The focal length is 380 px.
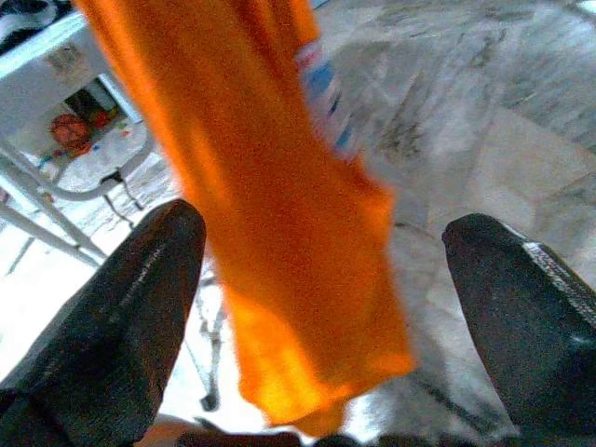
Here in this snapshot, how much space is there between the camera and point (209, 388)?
84.7cm

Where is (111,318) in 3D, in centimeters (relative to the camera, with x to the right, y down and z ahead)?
(-3.0, 1.6, 6.0)

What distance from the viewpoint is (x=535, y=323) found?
6.6 centimetres

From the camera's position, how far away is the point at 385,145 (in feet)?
3.79

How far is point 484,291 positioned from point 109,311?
0.07m

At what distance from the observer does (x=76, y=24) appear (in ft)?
1.20

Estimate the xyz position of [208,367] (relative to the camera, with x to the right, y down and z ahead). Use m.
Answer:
(-0.215, 0.349, 0.893)

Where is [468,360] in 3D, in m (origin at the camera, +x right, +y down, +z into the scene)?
(0.329, 0.274, 0.732)

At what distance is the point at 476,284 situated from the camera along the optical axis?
8.7 cm

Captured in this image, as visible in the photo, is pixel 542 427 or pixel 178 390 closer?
pixel 542 427

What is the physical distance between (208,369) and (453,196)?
736 mm

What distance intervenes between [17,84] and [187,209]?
370 millimetres

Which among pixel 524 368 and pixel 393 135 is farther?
pixel 393 135

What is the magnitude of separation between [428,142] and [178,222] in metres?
1.11

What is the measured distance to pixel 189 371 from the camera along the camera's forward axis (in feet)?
2.94

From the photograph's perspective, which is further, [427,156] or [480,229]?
[427,156]

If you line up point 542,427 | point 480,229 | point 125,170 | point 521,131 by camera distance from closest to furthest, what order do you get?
point 542,427 → point 480,229 → point 125,170 → point 521,131

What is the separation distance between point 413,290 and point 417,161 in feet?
1.30

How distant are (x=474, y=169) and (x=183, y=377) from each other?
897 mm

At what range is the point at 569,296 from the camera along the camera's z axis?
63 millimetres

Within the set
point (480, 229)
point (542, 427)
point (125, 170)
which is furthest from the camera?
point (125, 170)

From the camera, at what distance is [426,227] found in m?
0.93

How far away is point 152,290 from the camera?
0.07 m
